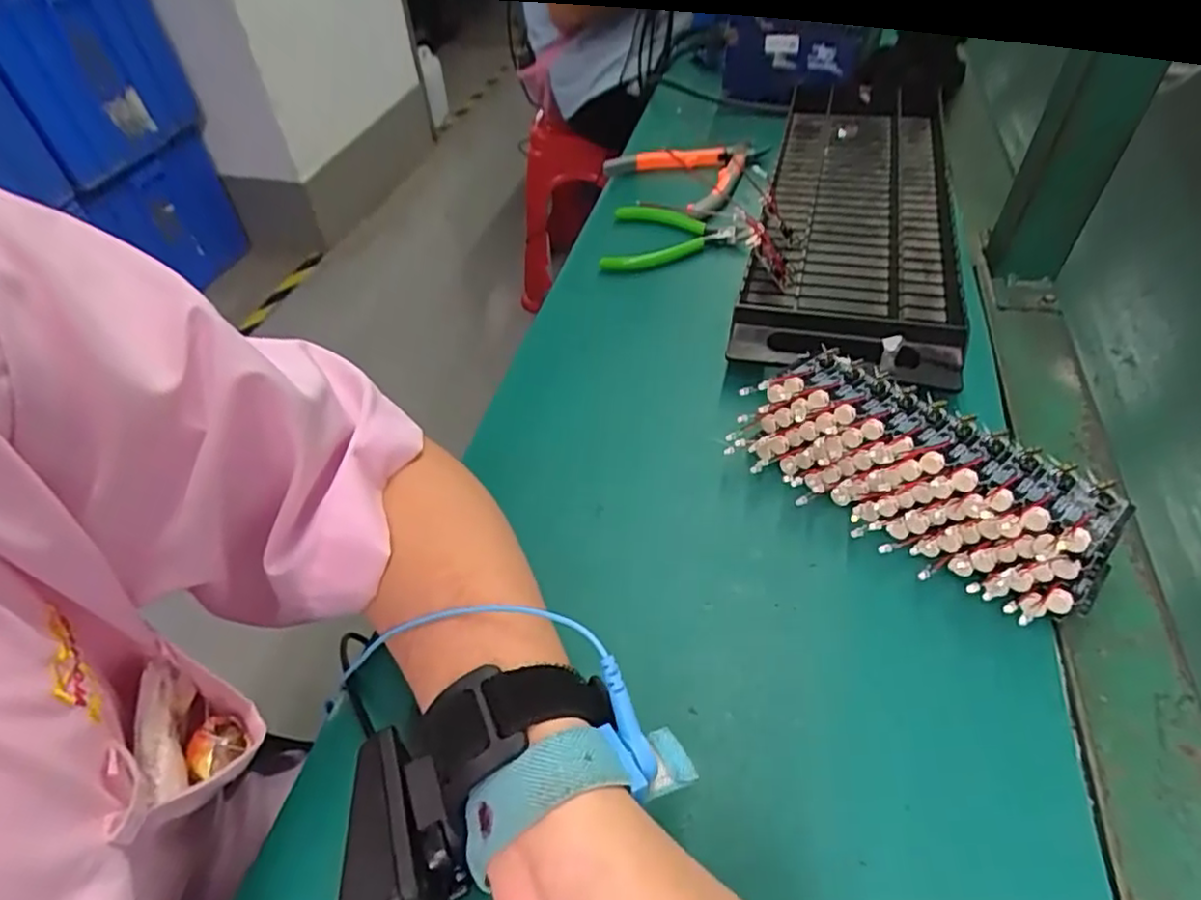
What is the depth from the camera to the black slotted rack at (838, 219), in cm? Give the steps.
Opposite edges: (897, 94), (895, 377)
True size across the line of sight: about 21.1 cm
Apparent size = sqrt((897 - 895)^2 + (377 - 94)^2) = 283 px
Focal length: about 650 px
Depth = focal length * true size / apparent size = 650 * 21.1 / 283 = 48.5 cm
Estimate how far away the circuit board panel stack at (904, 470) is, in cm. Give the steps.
Opposite edges: (741, 391), (1107, 575)
True size across the line of sight: about 20.1 cm
Apparent size = sqrt((1107 - 741)^2 + (575 - 391)^2) = 410 px
Depth = focal length * true size / apparent size = 650 * 20.1 / 410 = 31.9 cm
